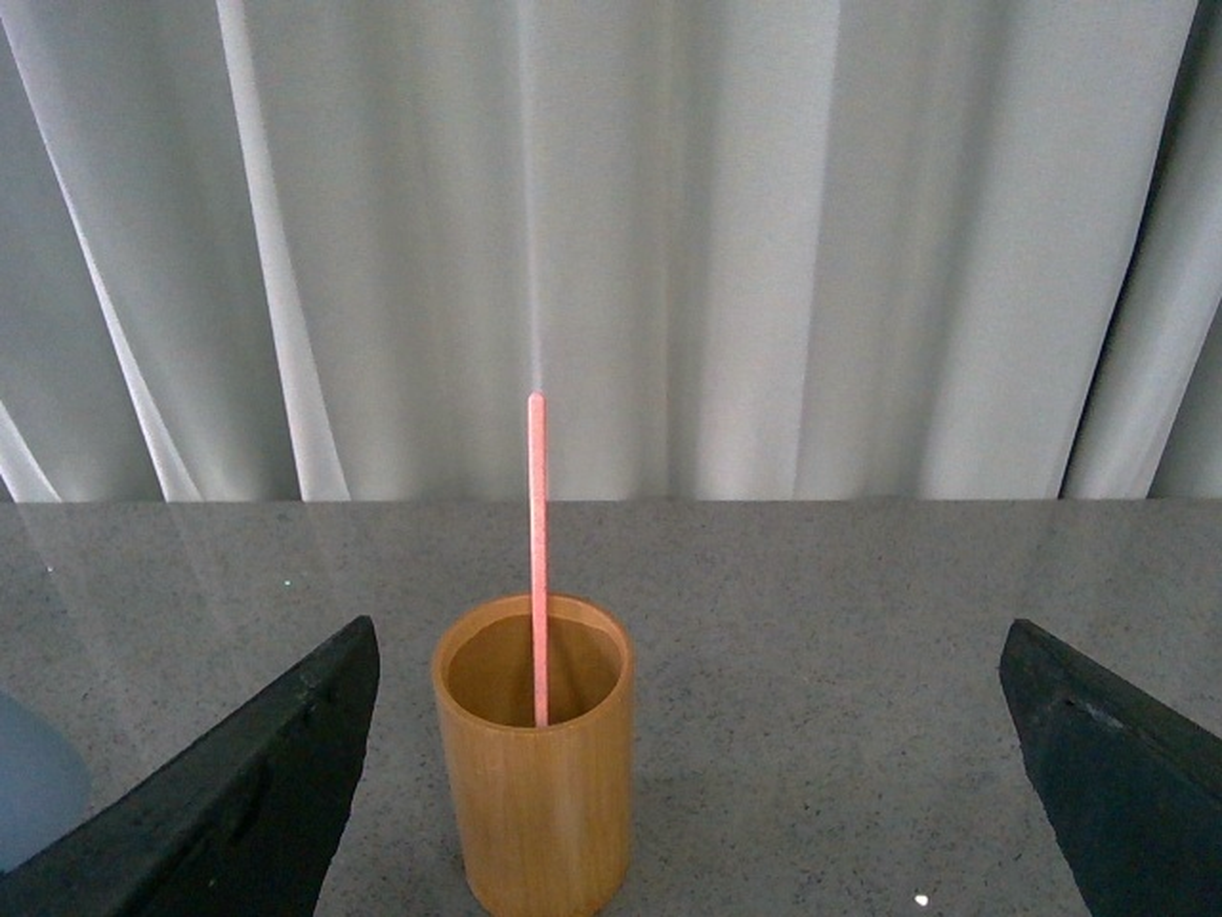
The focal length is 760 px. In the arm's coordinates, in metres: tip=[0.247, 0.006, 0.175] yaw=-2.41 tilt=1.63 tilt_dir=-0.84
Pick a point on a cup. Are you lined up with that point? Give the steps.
Cup: pixel (541, 793)
Going straight down, the gripper lands: below the image
Offset right in the image: about -0.041 m
Offset up in the image: about 0.125 m
Image right, in the arm's axes = (cos(yaw), sin(yaw)) = (cos(-2.41), sin(-2.41)) = (-0.744, -0.668)
Image up, in the arm's axes = (-sin(yaw), cos(yaw)) = (0.668, -0.744)
Move = offset right * image right + offset up * image up = -0.041 * (-0.744, -0.668) + 0.125 * (0.668, -0.744) = (0.114, -0.066) m
New position = tip + move = (0.247, 0.006) + (0.114, -0.066) = (0.361, -0.060) m
Length of the move = sqrt(0.114^2 + (-0.066)^2) = 0.132 m
Lined up (within 0.02 m)? 0.132 >= 0.02, so no
